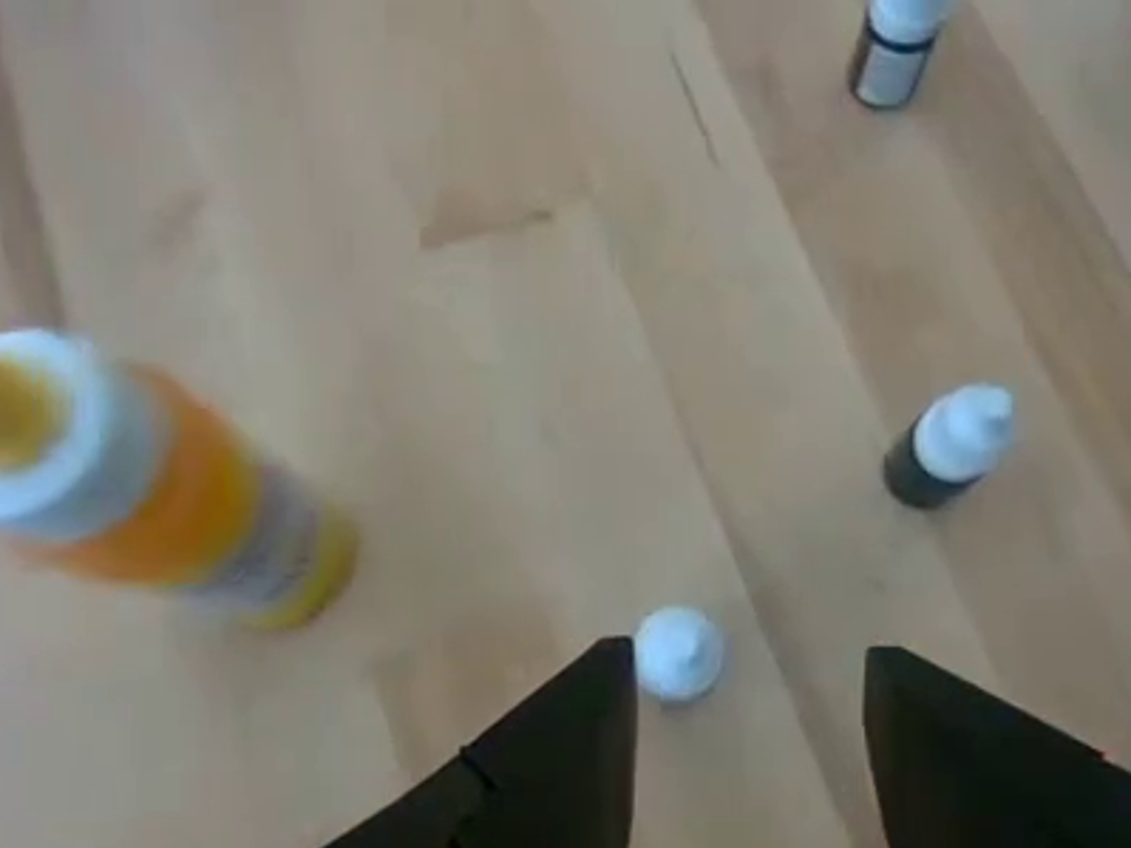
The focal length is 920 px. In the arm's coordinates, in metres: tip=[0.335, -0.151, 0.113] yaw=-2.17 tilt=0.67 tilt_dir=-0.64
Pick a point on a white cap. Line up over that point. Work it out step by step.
White cap: at (676, 636)
Going straight down, the gripper lands at: (700, 748)
Gap right in the picture ≈ -0.007 m
Gap up in the picture ≈ 0.019 m
Picture right, in the arm's axes = (cos(yaw), sin(yaw)) = (cos(-2.17), sin(-2.17)) = (-0.564, -0.826)
Picture up, in the arm's axes = (-sin(yaw), cos(yaw)) = (0.826, -0.564)
Move = gap right × picture right + gap up × picture up = -0.007 × (-0.564, -0.826) + 0.019 × (0.826, -0.564) = (0.020, -0.005) m
New position = tip + move = (0.335, -0.151) + (0.020, -0.005) = (0.355, -0.156) m
Length of the move = √(0.020² + (-0.005)²) = 0.021 m
Lined up already (within 0.02 m)? 0.021 ≥ 0.02, so no
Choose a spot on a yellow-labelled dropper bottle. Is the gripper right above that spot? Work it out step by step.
Yellow-labelled dropper bottle: at (72, 455)
Going straight down, the gripper lands at: (700, 748)
Gap right in the picture ≈ -0.087 m
Gap up in the picture ≈ 0.029 m
Picture right, in the arm's axes = (cos(yaw), sin(yaw)) = (cos(-2.17), sin(-2.17)) = (-0.564, -0.826)
Picture up, in the arm's axes = (-sin(yaw), cos(yaw)) = (0.826, -0.564)
Move = gap right × picture right + gap up × picture up = -0.087 × (-0.564, -0.826) + 0.029 × (0.826, -0.564) = (0.073, 0.056) m
New position = tip + move = (0.335, -0.151) + (0.073, 0.056) = (0.408, -0.095) m
Length of the move = √(0.073² + 0.056²) = 0.092 m
Lined up (within 0.02 m)? 0.092 ≥ 0.02, so no
